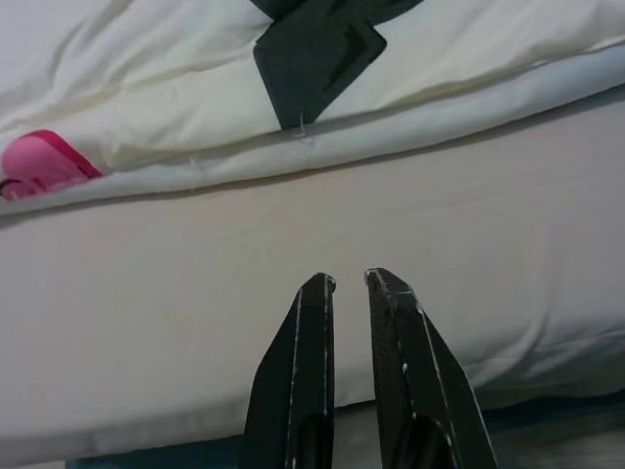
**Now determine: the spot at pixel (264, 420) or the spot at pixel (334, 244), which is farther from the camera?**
the spot at pixel (334, 244)

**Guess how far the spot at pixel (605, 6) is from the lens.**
about 19.6 cm

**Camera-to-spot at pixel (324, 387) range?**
about 7.0 cm

